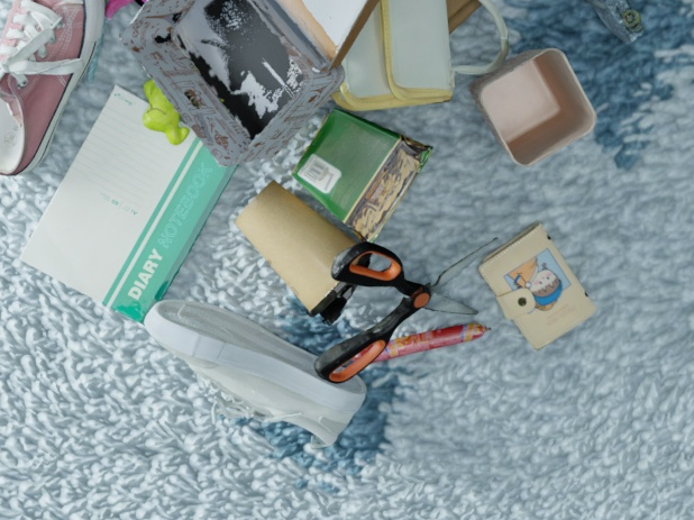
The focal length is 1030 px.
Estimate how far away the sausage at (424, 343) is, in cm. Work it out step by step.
Edges: (378, 356), (487, 330)
Real size across the line of sight ≈ 12.0 cm
Apparent size = √((487 - 378)² + (356 - 330)²) = 112 px
Distance = focal length · real size / apparent size = 1030 · 12.0 / 112 = 110.4 cm
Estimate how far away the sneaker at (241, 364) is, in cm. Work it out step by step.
Edges: (149, 309), (353, 417)
Real size across the line of sight ≈ 23.8 cm
Apparent size = √((353 - 149)² + (417 - 309)²) = 231 px
Distance = focal length · real size / apparent size = 1030 · 23.8 / 231 = 106.1 cm
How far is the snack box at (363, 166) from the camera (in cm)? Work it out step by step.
Edges: (423, 143), (361, 239)
Real size across the line of sight ≈ 11.3 cm
Apparent size = √((423 - 361)² + (239 - 143)²) = 114 px
Distance = focal length · real size / apparent size = 1030 · 11.3 / 114 = 102.1 cm
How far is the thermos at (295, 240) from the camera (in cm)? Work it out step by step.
Edges: (249, 200), (336, 295)
Real size across the line of sight ≈ 13.1 cm
Apparent size = √((336 - 249)² + (295 - 200)²) = 129 px
Distance = focal length · real size / apparent size = 1030 · 13.1 / 129 = 104.6 cm
